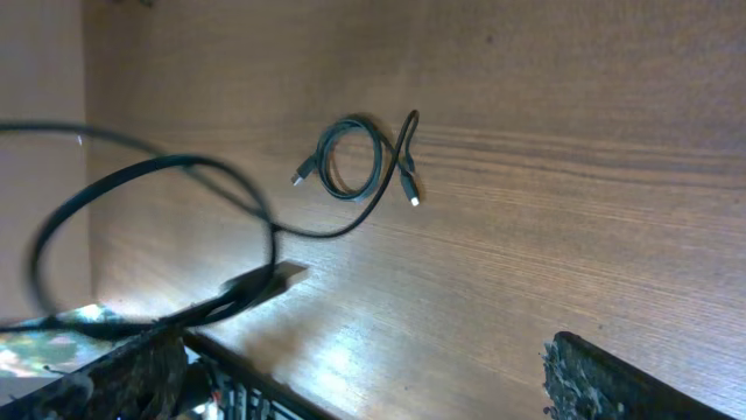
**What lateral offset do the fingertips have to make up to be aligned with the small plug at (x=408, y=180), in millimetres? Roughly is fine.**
right: 36

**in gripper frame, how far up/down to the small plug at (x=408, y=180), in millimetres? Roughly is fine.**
down: 56

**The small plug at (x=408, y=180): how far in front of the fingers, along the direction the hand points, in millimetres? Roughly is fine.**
277

